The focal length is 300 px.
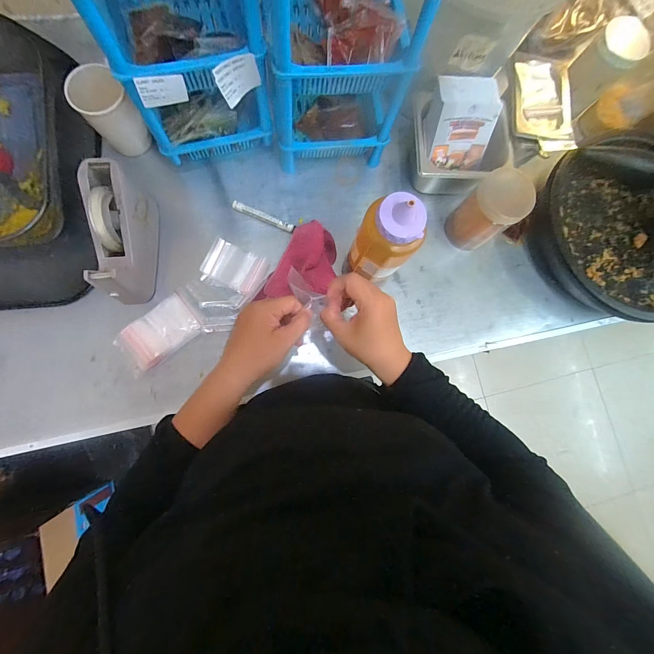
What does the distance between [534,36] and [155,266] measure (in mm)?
895

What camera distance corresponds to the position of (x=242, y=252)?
558 mm

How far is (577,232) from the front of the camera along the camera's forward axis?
0.578 meters

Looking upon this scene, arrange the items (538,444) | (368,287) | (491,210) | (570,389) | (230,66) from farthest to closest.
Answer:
(538,444)
(570,389)
(491,210)
(230,66)
(368,287)

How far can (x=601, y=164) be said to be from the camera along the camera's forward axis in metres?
0.584

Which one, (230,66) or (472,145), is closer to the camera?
(230,66)

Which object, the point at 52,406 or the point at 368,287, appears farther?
the point at 52,406

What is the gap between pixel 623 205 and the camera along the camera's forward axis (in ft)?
1.978

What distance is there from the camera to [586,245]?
57.6 centimetres

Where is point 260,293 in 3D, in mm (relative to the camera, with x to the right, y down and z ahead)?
(-117, -59, 532)

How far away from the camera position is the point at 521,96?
0.539 metres

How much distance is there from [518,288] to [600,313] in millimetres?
150

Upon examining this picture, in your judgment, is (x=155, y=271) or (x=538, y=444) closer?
(x=155, y=271)

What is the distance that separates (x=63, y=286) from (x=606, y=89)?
3.590 ft

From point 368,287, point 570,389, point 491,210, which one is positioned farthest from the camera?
point 570,389

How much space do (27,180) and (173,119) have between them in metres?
0.265

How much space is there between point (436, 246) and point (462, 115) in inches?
8.59

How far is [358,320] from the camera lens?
33.8 centimetres

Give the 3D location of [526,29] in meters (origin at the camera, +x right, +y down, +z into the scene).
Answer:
(0.307, -0.459, 0.464)

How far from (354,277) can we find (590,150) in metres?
0.576

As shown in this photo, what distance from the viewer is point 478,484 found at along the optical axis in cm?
30.7

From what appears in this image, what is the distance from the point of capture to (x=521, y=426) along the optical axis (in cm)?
178.0

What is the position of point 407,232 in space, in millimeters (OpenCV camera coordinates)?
(96, -113, 359)
